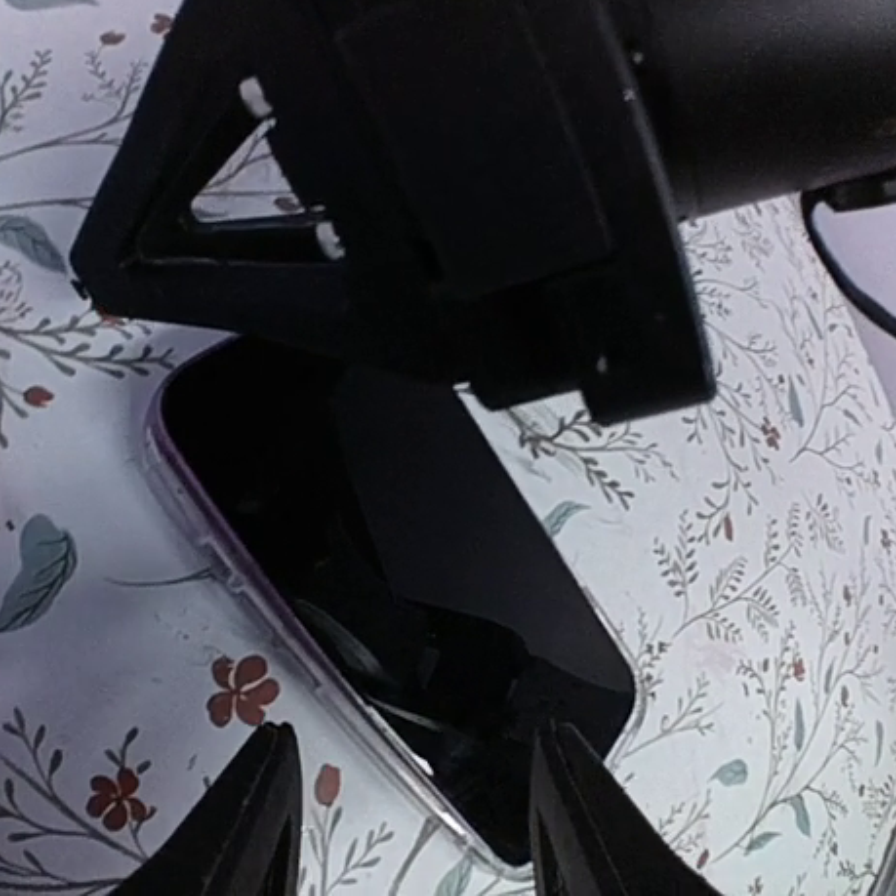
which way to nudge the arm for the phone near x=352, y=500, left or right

left

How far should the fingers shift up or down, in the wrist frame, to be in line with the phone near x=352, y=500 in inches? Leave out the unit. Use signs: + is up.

0.3

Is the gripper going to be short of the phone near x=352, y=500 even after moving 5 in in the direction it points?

Nope.

